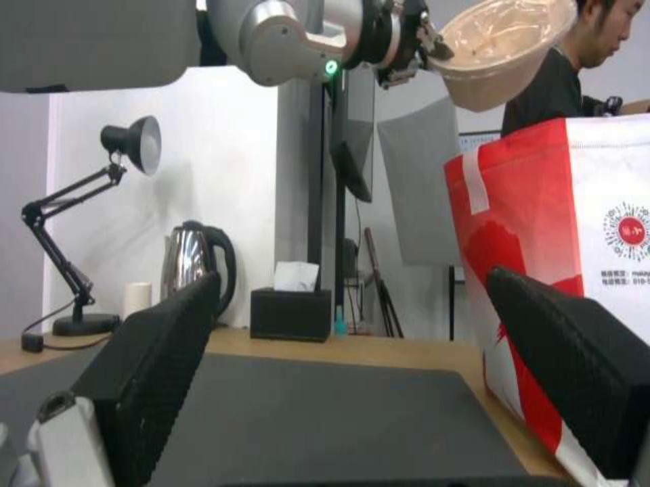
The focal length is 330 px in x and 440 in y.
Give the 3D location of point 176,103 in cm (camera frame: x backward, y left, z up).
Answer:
(-106.0, 48.9, 34.0)

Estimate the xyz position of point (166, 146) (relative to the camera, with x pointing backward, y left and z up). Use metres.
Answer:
(-1.063, 0.523, 0.238)

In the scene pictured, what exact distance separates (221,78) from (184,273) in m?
0.474

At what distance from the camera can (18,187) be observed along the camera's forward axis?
3.487 feet

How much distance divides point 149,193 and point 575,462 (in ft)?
3.771

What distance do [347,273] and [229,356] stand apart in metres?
1.365

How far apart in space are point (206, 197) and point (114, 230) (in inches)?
13.82

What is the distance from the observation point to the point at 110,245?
1.102m

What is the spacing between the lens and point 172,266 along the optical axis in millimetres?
895

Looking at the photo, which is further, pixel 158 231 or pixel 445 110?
pixel 445 110

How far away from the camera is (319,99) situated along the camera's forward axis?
43.13 inches

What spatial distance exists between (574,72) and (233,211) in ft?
3.775

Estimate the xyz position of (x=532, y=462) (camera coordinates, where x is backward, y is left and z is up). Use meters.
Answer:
(-0.350, -0.217, -0.174)

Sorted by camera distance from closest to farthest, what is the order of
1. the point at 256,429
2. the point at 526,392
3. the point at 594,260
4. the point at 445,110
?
the point at 594,260, the point at 526,392, the point at 256,429, the point at 445,110

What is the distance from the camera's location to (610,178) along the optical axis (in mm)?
328

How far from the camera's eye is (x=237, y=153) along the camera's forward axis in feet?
3.317

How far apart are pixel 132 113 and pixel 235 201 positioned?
442 millimetres

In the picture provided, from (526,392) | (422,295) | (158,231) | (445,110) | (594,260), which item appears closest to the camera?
(594,260)

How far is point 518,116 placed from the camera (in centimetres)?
109.9

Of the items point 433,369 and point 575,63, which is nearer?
point 433,369

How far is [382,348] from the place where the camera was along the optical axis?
808mm

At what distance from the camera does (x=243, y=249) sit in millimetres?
1004

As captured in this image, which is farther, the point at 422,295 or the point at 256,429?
the point at 422,295
